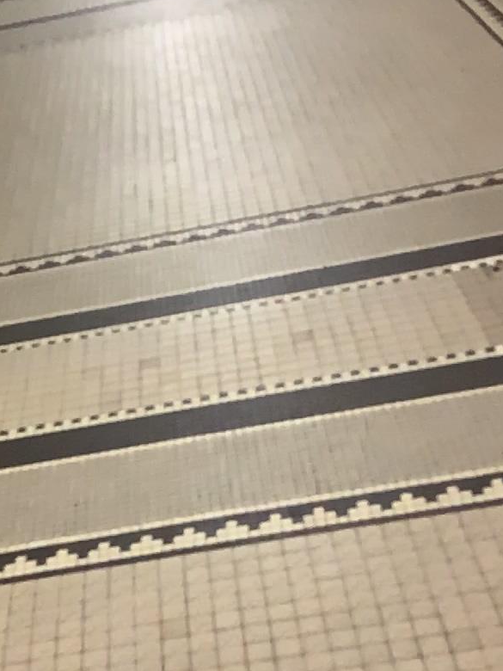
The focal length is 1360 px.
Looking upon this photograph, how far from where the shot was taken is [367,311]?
315cm

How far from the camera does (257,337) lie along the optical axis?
312cm

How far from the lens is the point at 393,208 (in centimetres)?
368

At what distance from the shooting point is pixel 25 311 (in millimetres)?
3432

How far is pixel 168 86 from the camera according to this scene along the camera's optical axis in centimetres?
498

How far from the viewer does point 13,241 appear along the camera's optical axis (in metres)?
3.89

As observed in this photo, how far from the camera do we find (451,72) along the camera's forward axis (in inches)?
180

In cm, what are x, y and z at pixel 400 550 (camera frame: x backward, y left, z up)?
(-232, -25, -36)

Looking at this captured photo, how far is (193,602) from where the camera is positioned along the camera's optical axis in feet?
7.41

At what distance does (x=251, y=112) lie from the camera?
457 cm
